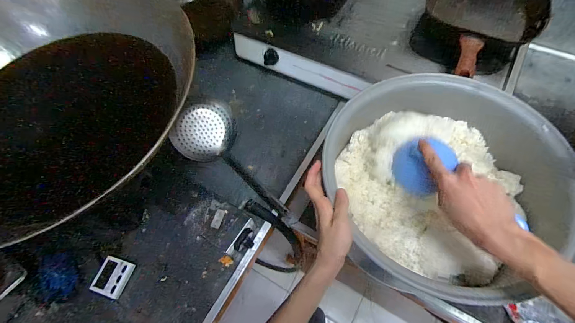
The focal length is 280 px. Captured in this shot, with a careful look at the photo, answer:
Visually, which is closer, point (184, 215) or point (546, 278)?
point (546, 278)

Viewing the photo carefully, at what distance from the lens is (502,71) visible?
0.65 metres

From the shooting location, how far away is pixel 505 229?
0.31m

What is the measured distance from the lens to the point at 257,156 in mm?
727

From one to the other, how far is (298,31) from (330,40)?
9.3 cm

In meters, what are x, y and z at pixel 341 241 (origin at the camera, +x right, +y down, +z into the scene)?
(0.067, 0.100, 0.352)

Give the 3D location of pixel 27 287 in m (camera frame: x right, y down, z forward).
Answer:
(-0.510, 0.247, 0.554)

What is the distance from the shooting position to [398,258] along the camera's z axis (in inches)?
16.47

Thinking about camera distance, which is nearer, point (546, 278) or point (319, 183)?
point (546, 278)

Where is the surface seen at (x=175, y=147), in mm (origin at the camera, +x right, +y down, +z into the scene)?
(-274, -35, 693)

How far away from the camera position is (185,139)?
2.317ft

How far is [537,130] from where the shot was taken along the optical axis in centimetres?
42.8

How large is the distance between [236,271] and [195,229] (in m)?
0.13

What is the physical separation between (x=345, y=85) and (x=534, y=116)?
16.27 inches

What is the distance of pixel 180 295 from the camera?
0.59 metres

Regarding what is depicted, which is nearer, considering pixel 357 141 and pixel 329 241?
pixel 329 241

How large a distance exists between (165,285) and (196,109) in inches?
16.44

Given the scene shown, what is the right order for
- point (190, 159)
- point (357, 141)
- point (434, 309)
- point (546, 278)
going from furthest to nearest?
1. point (190, 159)
2. point (434, 309)
3. point (357, 141)
4. point (546, 278)

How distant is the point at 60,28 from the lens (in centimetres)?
67.8

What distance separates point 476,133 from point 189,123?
628 millimetres

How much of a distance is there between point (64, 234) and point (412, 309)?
127.2 centimetres

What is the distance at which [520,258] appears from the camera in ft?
0.96

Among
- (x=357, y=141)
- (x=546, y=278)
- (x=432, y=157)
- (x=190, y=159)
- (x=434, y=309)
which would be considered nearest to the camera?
(x=546, y=278)
